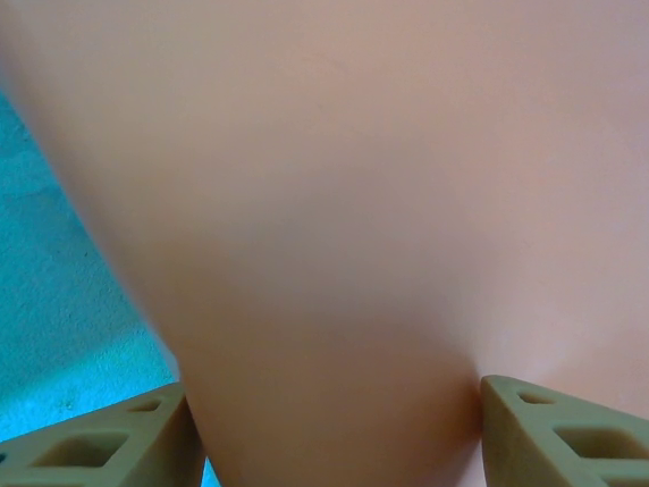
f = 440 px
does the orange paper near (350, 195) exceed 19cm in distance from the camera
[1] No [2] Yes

1

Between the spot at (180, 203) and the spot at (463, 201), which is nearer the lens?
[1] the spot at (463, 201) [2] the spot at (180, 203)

2

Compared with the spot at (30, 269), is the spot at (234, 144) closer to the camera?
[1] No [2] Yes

2

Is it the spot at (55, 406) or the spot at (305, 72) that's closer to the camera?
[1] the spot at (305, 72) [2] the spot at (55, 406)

1

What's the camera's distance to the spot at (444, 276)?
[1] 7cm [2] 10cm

2

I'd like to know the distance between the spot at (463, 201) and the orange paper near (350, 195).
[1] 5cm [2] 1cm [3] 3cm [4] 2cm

3

